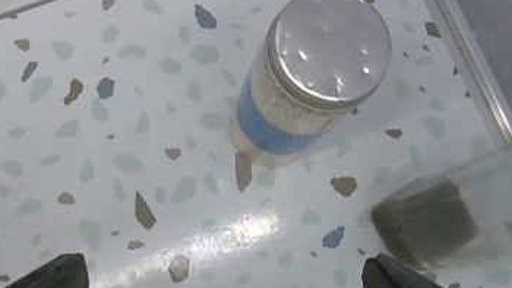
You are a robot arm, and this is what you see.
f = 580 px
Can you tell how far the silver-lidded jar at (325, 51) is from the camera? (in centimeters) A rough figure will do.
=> Roughly 27 centimeters.
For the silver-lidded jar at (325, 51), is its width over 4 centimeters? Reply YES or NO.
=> YES
